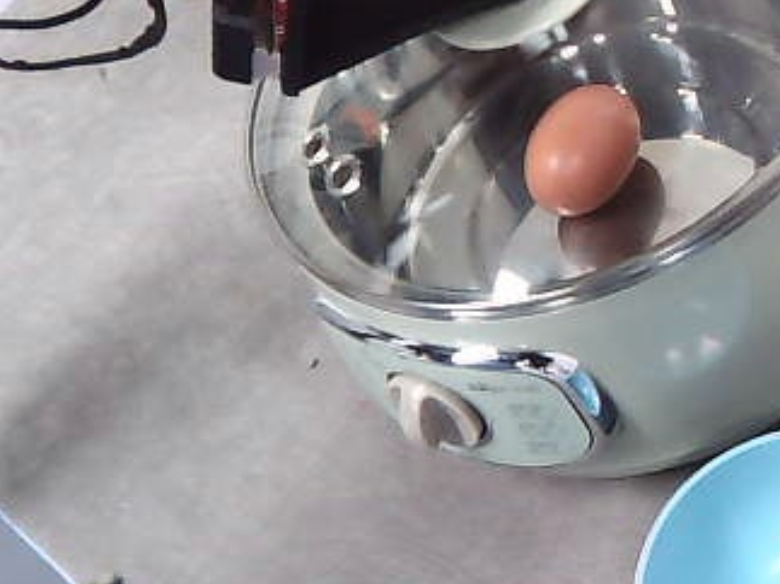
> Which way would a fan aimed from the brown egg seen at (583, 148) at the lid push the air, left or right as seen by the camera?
right
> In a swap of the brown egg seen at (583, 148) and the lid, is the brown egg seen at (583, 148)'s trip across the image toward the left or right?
right
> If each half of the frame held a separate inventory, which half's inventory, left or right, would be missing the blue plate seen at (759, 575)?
left
